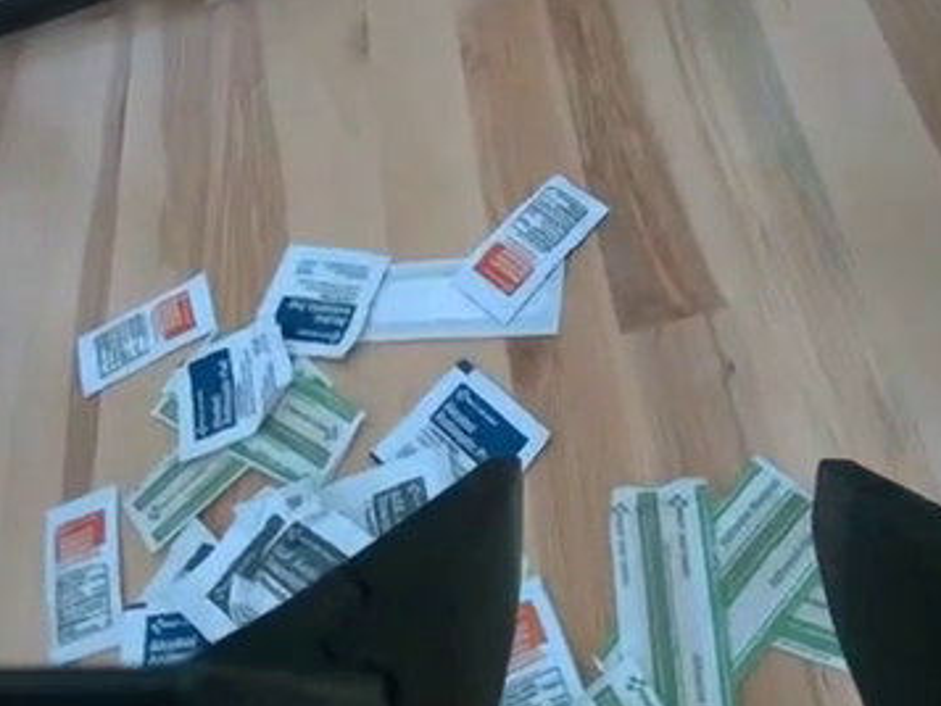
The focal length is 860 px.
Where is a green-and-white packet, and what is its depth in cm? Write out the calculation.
Location: (673, 617)
Opposite edges: (623, 636), (726, 624)
Size in the image = √((726 - 623)² + (636 - 624)²) = 104 px
Physical size ≈ 3.3 cm
Depth = focal length · physical size / size in the image = 860 · 3.3 / 104 = 27.3 cm
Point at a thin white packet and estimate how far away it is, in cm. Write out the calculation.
Location: (502, 275)
Opposite edges: (477, 303), (578, 191)
Size in the image = √((578 - 477)² + (303 - 191)²) = 151 px
Physical size ≈ 6.1 cm
Depth = focal length · physical size / size in the image = 860 · 6.1 / 151 = 34.7 cm
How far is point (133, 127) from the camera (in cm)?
42.5
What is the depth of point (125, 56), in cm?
45.0
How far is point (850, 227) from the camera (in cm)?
31.4
